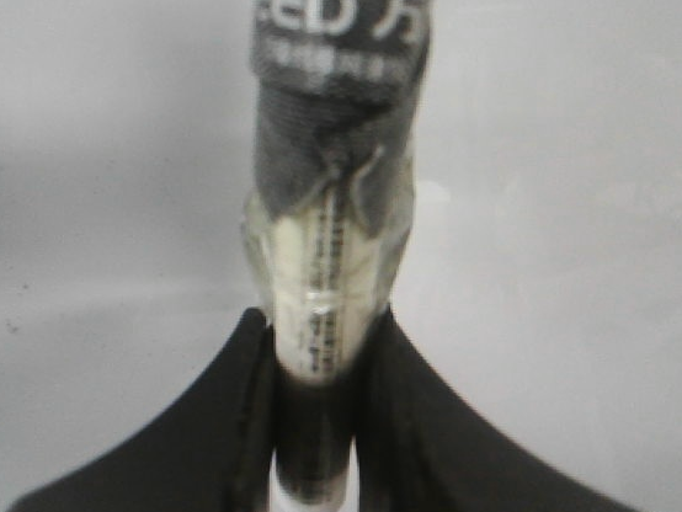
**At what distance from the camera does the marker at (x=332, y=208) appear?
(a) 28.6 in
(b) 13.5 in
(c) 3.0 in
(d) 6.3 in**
(c)

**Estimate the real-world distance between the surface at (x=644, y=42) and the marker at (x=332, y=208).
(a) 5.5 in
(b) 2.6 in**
(a)

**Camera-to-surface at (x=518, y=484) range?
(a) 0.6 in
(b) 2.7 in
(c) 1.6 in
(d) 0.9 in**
(b)

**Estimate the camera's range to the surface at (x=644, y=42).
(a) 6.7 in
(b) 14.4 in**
(a)

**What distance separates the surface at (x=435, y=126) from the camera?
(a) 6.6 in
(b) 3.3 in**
(a)

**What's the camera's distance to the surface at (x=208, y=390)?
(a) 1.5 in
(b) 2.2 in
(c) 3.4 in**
(c)

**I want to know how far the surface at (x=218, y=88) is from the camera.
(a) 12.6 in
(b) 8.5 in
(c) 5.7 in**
(c)

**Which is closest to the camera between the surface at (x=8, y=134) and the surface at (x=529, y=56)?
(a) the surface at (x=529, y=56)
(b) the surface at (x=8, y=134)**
(b)

